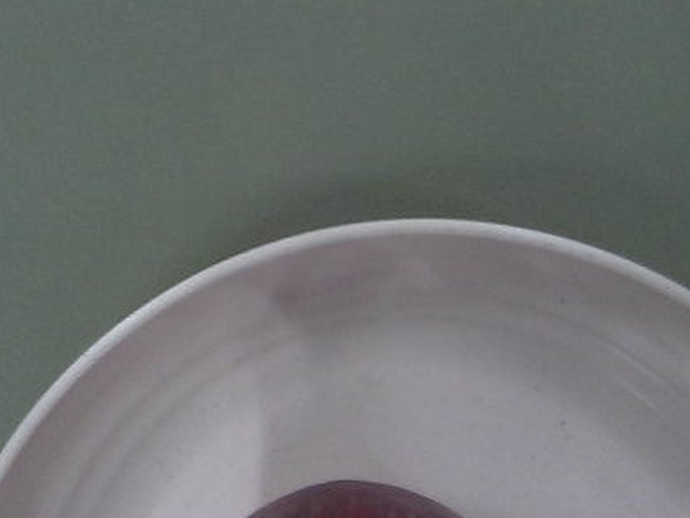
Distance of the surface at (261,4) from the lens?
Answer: 19.1 cm
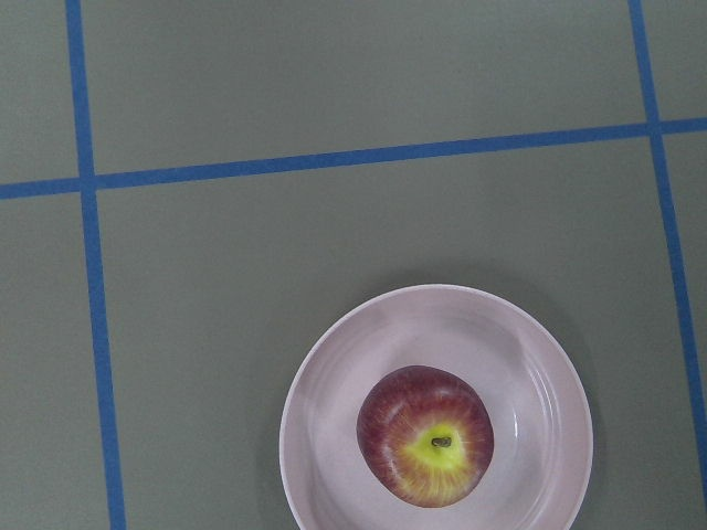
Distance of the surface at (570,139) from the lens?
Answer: 36.6 cm
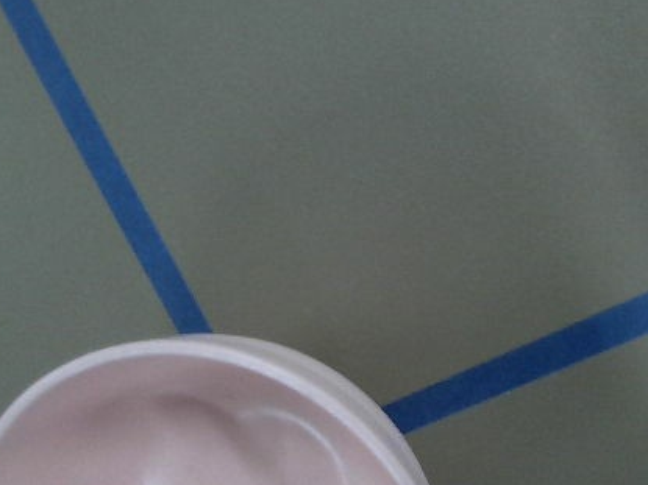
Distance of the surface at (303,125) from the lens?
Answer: 19.9 cm
